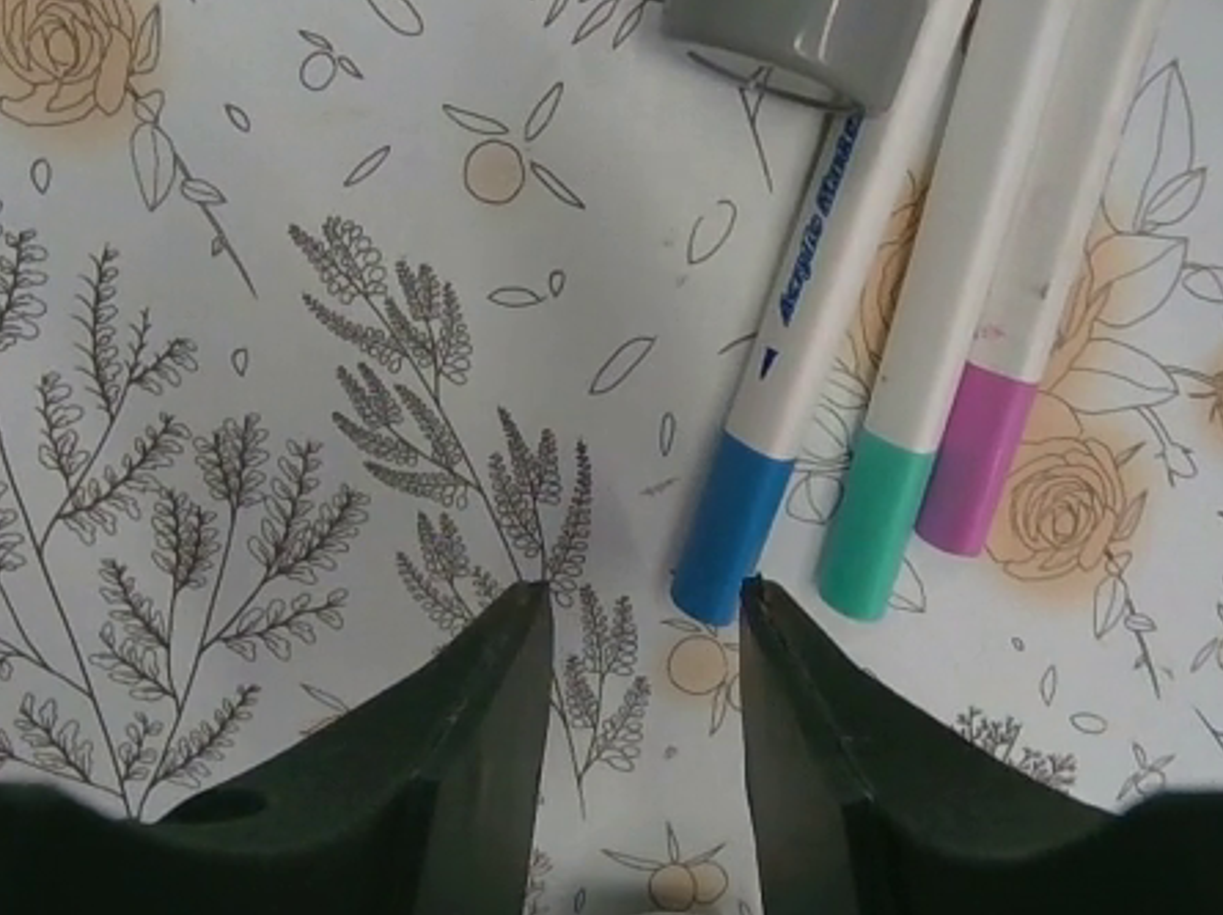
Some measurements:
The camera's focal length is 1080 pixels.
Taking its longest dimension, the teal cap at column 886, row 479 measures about 3 cm.
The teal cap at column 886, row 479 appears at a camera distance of 17 cm.
